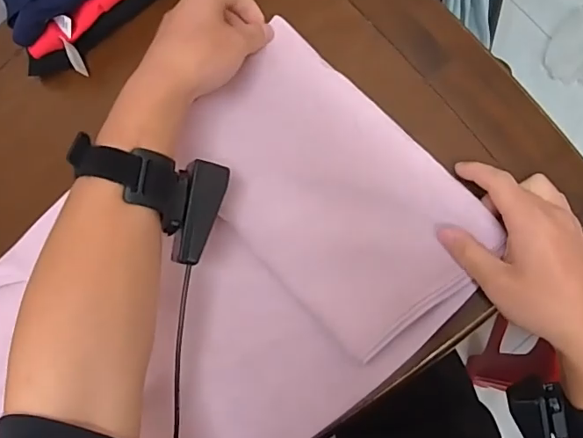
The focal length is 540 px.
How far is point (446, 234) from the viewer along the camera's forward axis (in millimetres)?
370

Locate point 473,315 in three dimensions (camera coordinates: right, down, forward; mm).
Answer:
(131, 71, 374)

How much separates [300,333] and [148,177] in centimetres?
15.8

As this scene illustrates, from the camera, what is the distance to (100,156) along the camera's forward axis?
0.307 metres

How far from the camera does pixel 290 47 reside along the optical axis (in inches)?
16.46

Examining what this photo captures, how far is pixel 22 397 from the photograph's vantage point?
253 millimetres

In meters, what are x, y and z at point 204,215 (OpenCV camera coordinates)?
(-0.056, -0.002, 0.350)

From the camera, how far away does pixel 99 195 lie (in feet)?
0.966

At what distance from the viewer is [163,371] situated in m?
0.399

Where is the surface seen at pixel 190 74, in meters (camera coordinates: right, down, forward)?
(-0.064, -0.091, 0.331)

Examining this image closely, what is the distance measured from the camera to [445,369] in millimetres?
580

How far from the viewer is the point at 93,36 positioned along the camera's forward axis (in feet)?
1.518

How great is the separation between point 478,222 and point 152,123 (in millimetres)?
228

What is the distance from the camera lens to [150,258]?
1.011ft
